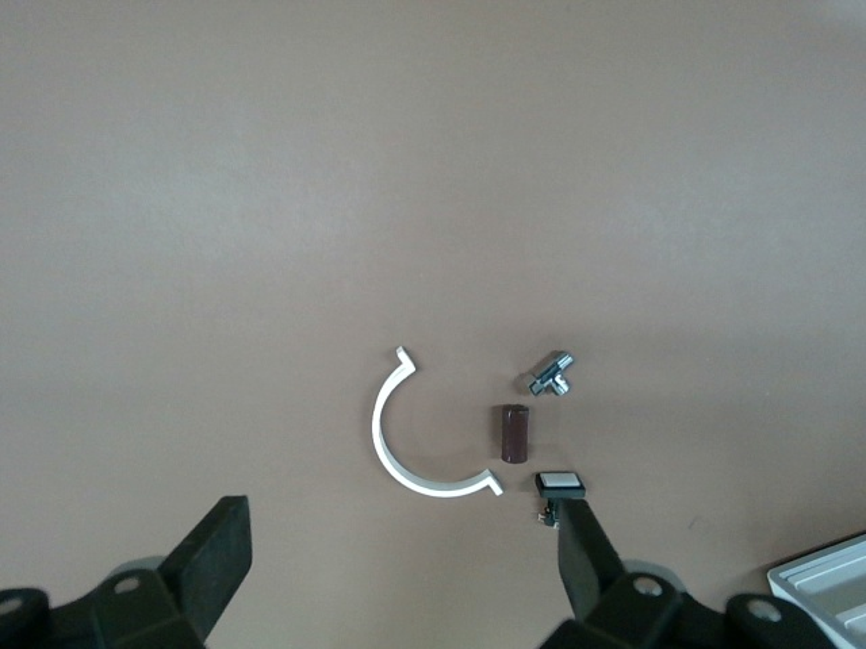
The side-to-side move that centers the gripper on the silver fitting is 0.132 m to the right.
The silver fitting has a depth from the camera of 0.578 m.
